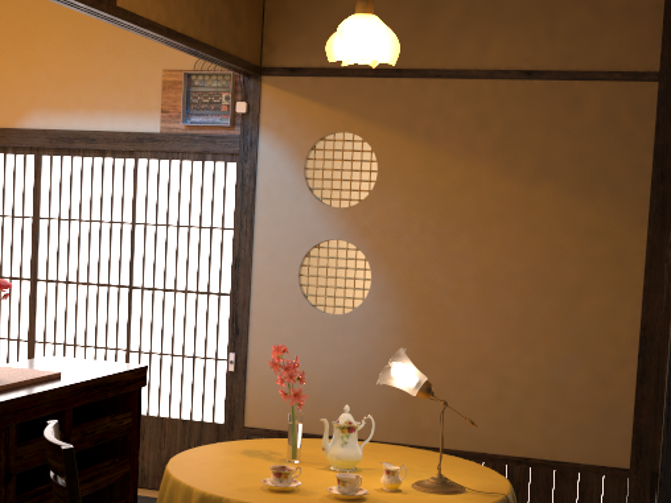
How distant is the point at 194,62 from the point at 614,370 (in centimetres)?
290

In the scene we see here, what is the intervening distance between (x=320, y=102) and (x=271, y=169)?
47 cm

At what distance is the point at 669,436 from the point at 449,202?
409 cm

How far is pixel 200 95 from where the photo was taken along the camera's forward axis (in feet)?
22.1

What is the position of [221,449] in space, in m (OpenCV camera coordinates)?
(-0.47, 0.81, 4.73)

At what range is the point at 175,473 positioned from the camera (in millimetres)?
4246

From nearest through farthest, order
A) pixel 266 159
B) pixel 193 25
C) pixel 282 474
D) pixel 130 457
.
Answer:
pixel 282 474, pixel 130 457, pixel 193 25, pixel 266 159

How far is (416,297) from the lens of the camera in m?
6.42

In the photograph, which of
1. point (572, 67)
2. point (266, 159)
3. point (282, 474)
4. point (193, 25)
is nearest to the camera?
point (282, 474)

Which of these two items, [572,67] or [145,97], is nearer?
[572,67]

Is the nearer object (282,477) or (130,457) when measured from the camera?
(282,477)

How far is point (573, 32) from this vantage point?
6.19 metres

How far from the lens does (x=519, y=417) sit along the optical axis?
628 cm

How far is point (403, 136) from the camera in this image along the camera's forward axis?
6436 mm

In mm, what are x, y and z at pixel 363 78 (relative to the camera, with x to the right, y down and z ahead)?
(153, -948, 6488)

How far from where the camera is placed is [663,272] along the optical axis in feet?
19.9

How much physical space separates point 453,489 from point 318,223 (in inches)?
103

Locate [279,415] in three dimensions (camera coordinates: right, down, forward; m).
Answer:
(-0.32, 0.94, 6.64)

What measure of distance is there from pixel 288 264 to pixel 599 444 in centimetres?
195

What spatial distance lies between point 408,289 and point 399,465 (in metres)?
1.92

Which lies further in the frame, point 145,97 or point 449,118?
point 145,97

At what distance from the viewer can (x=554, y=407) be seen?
245 inches

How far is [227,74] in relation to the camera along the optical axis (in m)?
6.69
